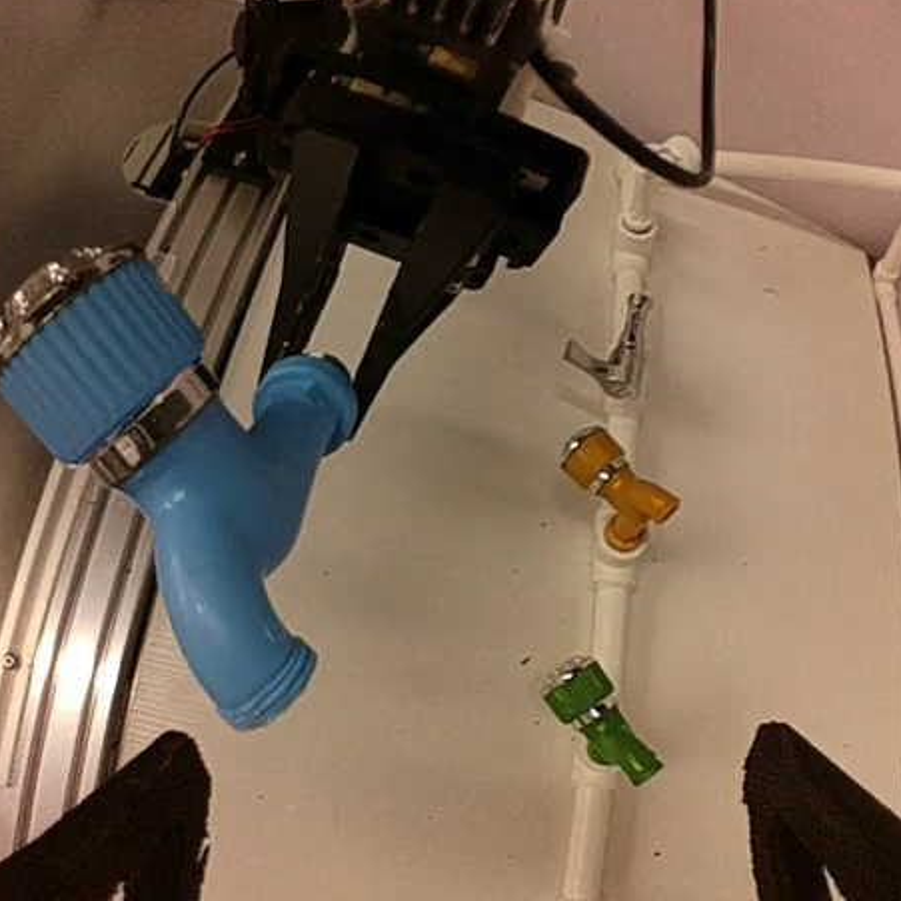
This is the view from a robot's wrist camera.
Operator: If I poke the green faucet at (596, 718) on its left side, will it slide toward the centre of the photo?
Robot: no
Operator: Would a rule saying the gripper must be to the right of the green faucet at (596, 718), in the camera's view, be satisfied?
Robot: no
